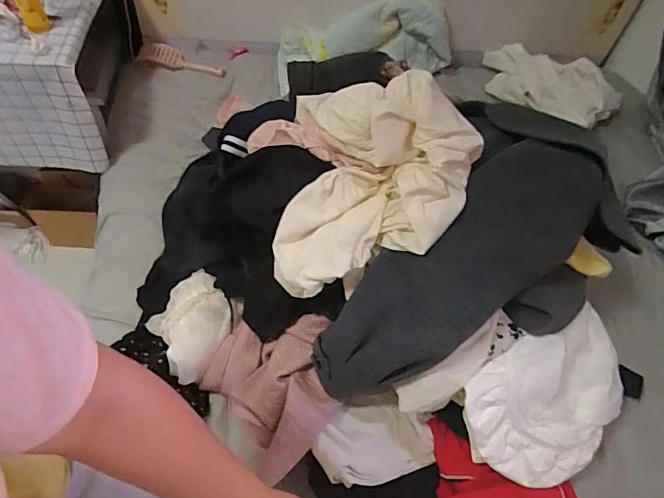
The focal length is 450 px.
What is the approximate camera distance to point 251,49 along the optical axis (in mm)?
1346

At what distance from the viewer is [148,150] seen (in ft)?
3.546

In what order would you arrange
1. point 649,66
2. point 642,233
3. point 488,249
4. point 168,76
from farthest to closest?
1. point 649,66
2. point 168,76
3. point 642,233
4. point 488,249

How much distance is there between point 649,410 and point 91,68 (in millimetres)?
1473

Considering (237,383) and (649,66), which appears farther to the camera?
(649,66)

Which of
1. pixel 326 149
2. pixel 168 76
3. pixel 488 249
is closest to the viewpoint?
pixel 488 249

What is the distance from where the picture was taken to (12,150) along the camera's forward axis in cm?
100.5

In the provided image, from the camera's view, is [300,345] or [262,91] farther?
[262,91]

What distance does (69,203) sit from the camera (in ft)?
4.374

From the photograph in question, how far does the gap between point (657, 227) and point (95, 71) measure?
4.751ft

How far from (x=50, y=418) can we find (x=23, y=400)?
1.52 inches

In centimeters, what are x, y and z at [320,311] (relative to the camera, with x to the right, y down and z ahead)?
(-1.8, 9.6, 69.5)

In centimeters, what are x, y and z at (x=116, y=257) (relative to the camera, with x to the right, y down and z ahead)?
(-45.4, 1.7, 95.4)

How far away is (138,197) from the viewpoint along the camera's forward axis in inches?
39.75

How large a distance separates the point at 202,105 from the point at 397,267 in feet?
2.640

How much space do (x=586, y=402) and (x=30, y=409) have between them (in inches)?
28.58

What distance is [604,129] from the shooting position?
131.5 centimetres

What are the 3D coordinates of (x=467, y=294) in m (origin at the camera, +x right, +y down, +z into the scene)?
(0.178, 0.059, 0.595)

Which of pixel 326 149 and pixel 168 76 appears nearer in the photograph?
pixel 326 149

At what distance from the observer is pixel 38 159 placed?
102.8 centimetres

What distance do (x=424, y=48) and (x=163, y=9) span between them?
74.5 centimetres

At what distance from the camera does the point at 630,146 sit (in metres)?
1.268

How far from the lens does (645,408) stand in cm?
84.1
